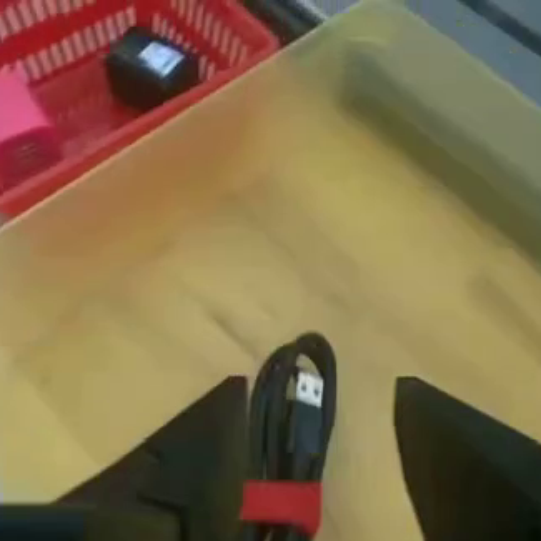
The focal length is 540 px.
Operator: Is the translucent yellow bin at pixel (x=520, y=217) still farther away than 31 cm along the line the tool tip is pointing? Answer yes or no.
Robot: No.
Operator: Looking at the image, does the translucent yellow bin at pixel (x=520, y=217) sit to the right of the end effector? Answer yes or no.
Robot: Yes.
